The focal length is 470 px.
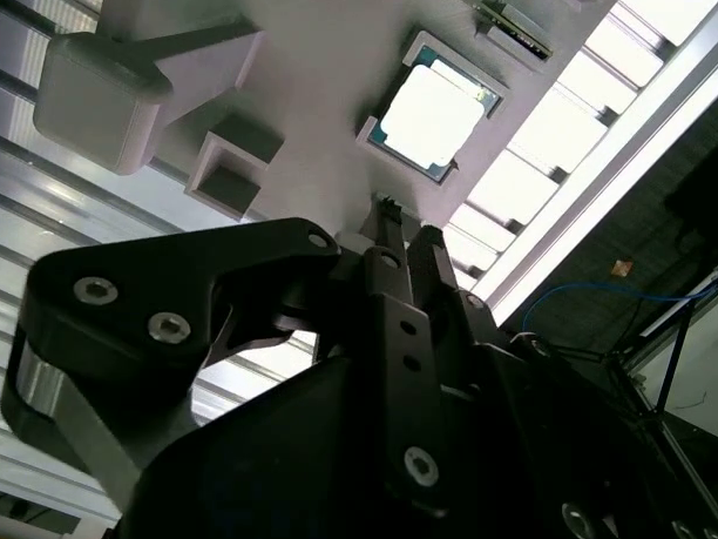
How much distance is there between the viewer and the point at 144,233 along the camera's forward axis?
1.007ft

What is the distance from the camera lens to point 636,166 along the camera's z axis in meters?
0.267

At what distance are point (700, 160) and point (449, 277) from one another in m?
1.213

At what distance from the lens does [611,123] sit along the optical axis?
0.847 ft

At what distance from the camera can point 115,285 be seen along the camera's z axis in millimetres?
77

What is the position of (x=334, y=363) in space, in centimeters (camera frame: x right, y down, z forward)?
(-0.5, 1.8, 8.9)

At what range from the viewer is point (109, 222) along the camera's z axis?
30.5 cm

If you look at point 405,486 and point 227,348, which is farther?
point 227,348

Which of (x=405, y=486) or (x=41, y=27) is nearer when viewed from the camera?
(x=405, y=486)

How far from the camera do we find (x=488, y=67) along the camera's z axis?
0.239 meters

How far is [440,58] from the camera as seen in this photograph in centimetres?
23.0

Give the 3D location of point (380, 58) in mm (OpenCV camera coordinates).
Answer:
(11, -109, 240)

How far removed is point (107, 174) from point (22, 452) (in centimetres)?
31.1

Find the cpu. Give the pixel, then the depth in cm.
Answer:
(439, 107), 23.8 cm

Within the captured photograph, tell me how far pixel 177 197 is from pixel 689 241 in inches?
50.46

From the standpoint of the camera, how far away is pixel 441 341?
0.121 m

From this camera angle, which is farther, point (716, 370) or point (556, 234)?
point (716, 370)

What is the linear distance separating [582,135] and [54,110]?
0.252 m
